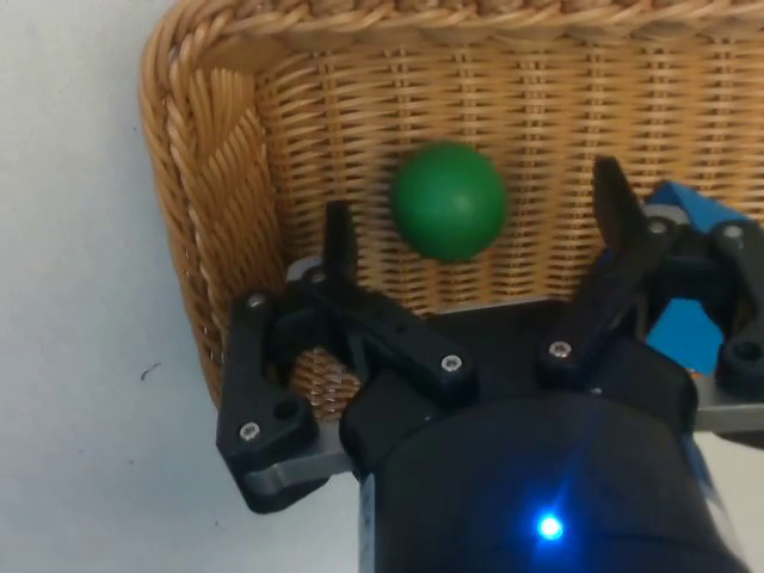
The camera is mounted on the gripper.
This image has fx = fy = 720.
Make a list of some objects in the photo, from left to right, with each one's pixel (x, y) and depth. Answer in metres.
1. wicker basket: [258, 115]; 0.271 m
2. green ball: [449, 198]; 0.264 m

